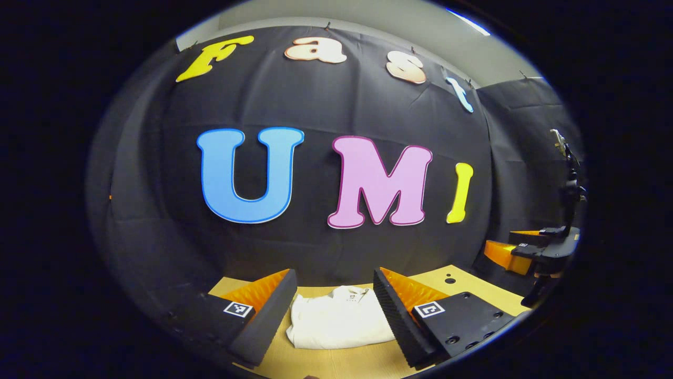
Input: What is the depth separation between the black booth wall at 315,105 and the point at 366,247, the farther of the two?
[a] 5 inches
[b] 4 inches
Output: [b]
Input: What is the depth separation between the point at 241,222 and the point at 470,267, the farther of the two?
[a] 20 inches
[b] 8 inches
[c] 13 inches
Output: [b]
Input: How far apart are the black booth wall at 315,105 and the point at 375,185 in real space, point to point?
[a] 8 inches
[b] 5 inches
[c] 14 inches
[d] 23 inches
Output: [c]
